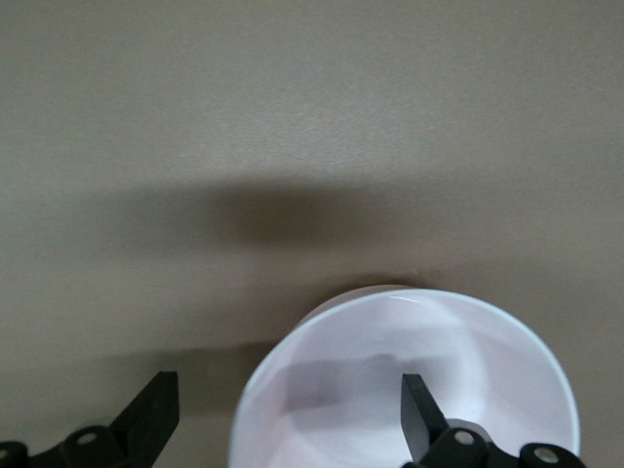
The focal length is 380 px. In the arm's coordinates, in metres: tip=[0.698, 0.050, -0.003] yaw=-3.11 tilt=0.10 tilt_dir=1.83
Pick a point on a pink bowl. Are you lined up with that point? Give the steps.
Pink bowl: at (487, 351)
Spot straight below the gripper: (292, 369)
Error right in the image ≈ 0.087 m
Error up in the image ≈ 0.009 m
Image right, in the arm's axes = (cos(yaw), sin(yaw)) = (cos(-3.11), sin(-3.11)) = (-1.000, -0.032)
Image up, in the arm's axes = (-sin(yaw), cos(yaw)) = (0.032, -1.000)
Move = error right · image right + error up · image up = 0.087 · (-1.000, -0.032) + 0.009 · (0.032, -1.000) = (-0.087, -0.012) m
Target = tip + move = (0.698, 0.050) + (-0.087, -0.012) = (0.611, 0.038) m
Distance to move = √((-0.087)² + (-0.012)²) = 0.088 m
Lined up (within 0.02 m)? 0.088 ≥ 0.02, so no
